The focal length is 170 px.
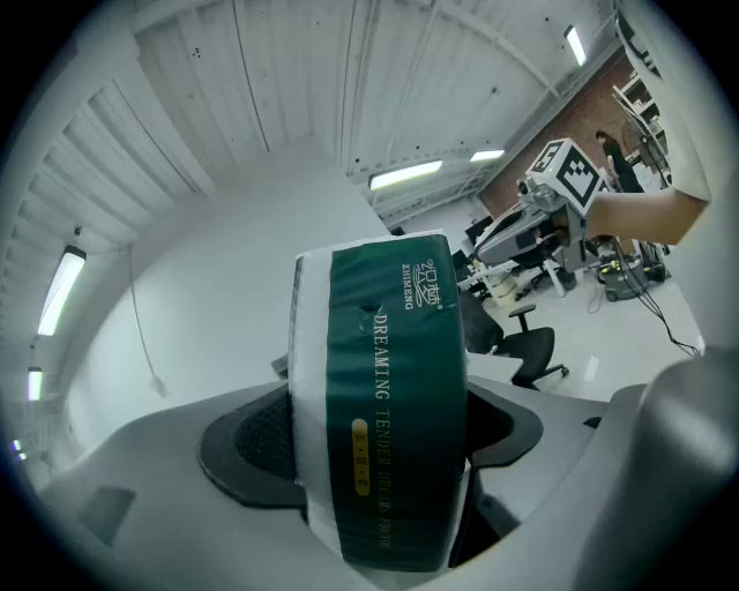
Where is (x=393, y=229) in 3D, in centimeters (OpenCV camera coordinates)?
(52.0, -165.7, 422.2)

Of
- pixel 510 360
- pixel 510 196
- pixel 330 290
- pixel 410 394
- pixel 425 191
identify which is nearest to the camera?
pixel 410 394

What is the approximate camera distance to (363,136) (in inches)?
61.65

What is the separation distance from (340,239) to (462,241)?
4420 mm

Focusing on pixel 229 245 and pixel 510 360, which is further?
pixel 229 245

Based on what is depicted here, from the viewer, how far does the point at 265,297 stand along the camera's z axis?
3.100ft

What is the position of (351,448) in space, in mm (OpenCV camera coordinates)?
(-11, 79, 72)

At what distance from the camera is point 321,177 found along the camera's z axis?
1156mm

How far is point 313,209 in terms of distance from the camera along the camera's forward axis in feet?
3.58

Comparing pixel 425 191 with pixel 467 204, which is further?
pixel 467 204

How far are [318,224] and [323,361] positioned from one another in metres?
1.16

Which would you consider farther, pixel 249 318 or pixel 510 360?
pixel 249 318

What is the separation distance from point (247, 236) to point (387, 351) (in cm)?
129.8

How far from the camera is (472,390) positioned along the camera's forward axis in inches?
3.08

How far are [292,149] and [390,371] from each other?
1.83 m

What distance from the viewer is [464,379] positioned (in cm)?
7.3

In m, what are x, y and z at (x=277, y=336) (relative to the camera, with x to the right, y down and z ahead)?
(-0.547, 0.242, 0.920)

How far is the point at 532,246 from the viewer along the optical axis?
0.17 m

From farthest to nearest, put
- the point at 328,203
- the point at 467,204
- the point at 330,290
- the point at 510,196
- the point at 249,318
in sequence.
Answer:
the point at 467,204 → the point at 510,196 → the point at 328,203 → the point at 249,318 → the point at 330,290

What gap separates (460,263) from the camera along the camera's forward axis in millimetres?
3569

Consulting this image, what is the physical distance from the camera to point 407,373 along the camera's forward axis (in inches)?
3.06

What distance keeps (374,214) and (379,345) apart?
1236mm

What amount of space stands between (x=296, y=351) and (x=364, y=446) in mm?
62
